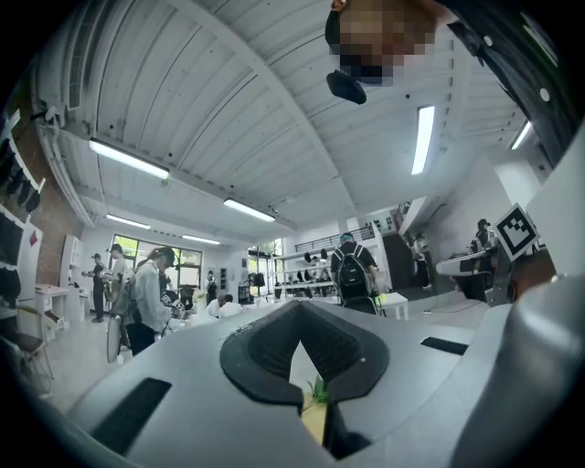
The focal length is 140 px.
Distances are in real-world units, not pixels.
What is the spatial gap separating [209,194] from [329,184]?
220.1cm

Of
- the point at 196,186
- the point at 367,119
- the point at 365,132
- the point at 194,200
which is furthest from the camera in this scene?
the point at 194,200

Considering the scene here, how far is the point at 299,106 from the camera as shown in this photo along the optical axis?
1.15 meters

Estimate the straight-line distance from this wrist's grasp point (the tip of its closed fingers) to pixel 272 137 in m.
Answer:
1.95

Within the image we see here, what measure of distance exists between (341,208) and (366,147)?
1.96 meters

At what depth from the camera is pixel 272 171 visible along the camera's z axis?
212.3 centimetres

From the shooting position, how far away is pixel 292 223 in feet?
13.74

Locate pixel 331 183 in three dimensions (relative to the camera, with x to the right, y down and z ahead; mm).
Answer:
(661, -970, 2548)

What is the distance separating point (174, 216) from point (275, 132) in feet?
10.94

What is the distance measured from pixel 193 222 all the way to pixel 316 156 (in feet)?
11.82

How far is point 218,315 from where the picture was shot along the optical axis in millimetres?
2412

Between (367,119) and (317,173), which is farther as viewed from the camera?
(317,173)

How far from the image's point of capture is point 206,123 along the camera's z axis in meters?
1.17

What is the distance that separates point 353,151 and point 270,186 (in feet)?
5.05

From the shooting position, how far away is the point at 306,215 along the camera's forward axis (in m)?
3.80

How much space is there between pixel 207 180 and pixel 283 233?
2961 mm

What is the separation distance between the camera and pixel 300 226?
13.890 ft

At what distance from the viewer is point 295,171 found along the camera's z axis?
85.58 inches

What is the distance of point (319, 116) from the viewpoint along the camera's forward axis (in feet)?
4.32

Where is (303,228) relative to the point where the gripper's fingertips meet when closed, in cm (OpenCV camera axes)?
(16.9, -18.3, 408.5)

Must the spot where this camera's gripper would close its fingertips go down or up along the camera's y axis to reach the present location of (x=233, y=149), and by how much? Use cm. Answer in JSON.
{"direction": "up", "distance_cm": 119.3}

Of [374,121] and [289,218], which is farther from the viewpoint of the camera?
[289,218]

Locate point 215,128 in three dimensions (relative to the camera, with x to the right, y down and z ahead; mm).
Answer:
(-974, -1248, 1264)

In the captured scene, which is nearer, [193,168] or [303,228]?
[193,168]

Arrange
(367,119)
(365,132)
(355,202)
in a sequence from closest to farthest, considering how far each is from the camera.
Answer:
(367,119) → (365,132) → (355,202)

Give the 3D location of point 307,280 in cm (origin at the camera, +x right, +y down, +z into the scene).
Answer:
(24.7, 112.4, 319.3)

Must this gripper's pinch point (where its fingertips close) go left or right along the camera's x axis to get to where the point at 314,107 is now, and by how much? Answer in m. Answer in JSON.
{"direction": "right", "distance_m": 0.187}
